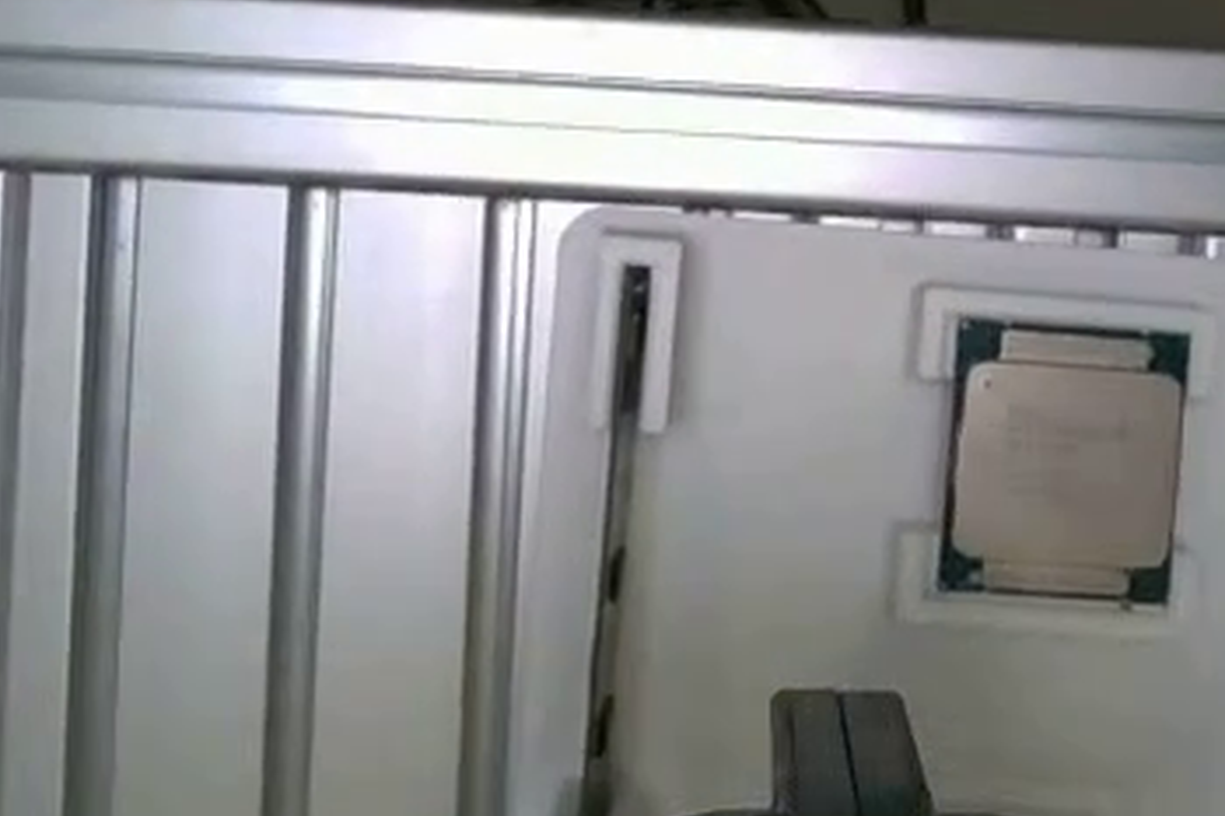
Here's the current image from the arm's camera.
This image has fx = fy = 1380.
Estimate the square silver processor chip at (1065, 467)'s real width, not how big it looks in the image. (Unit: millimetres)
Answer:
41
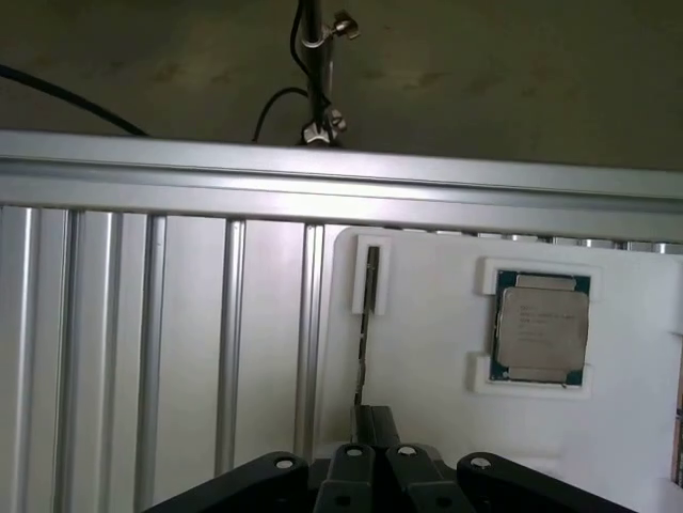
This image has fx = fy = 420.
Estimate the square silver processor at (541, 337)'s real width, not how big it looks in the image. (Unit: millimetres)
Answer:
42
